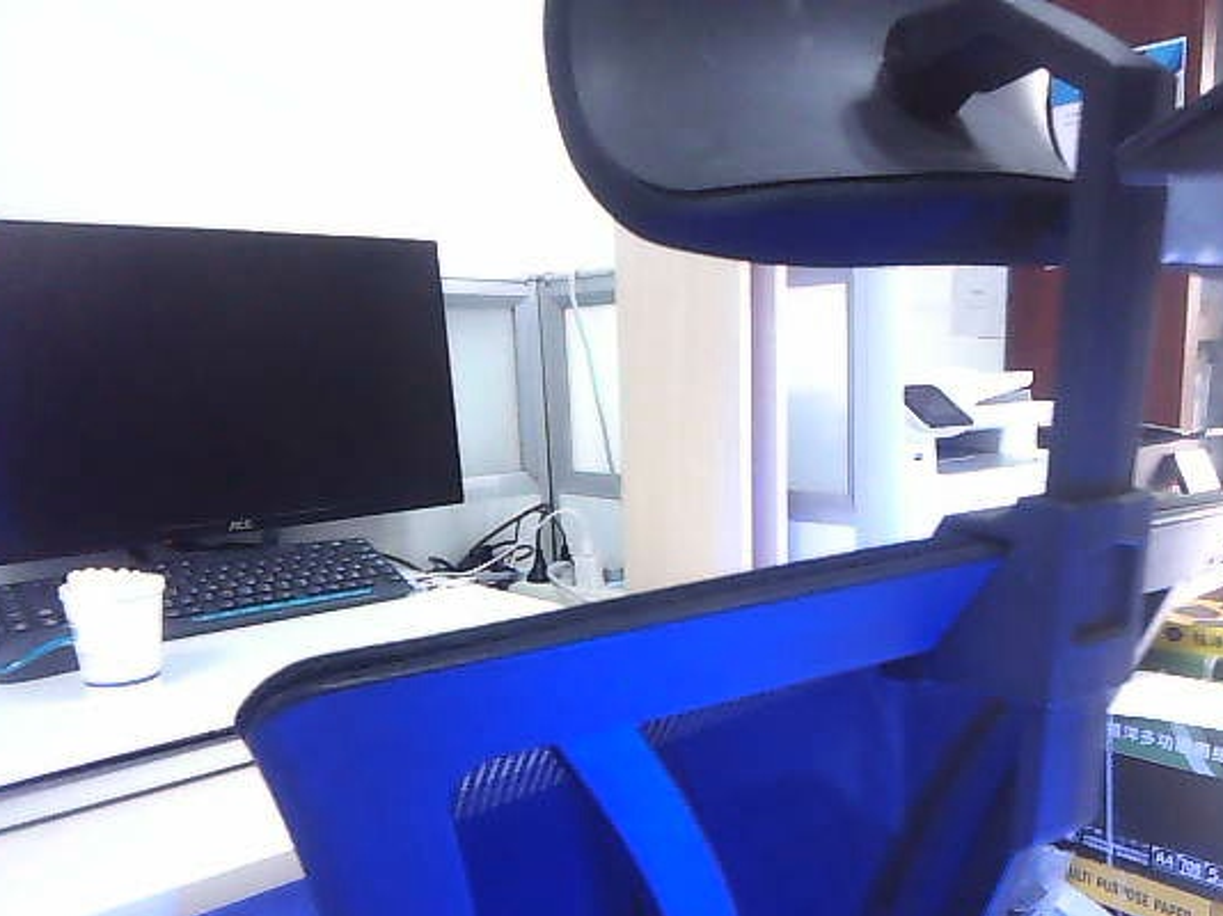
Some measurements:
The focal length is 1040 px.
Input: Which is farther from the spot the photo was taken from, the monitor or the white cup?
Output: The monitor
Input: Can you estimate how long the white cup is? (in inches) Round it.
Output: 4 inches
